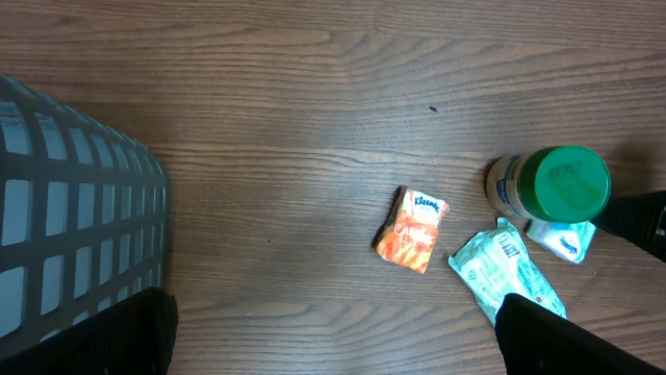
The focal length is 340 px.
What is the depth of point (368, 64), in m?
0.354
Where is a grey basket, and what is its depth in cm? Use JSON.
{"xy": [86, 186], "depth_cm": 19.2}
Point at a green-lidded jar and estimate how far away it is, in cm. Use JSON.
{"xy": [548, 182], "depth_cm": 27.7}
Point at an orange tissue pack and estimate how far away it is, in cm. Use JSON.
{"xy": [408, 238], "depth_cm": 32.7}
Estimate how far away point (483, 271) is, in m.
0.339
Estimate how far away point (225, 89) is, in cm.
34.9
